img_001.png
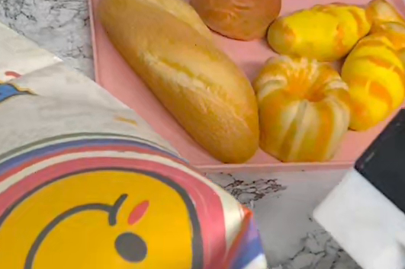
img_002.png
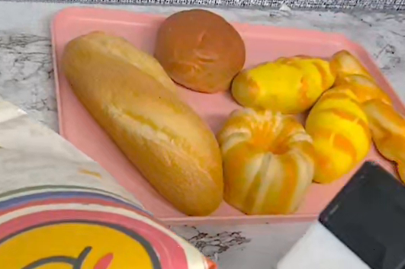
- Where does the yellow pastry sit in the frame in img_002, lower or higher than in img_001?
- Lower.
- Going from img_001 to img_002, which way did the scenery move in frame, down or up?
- Down.
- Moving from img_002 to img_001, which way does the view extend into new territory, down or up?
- Down.
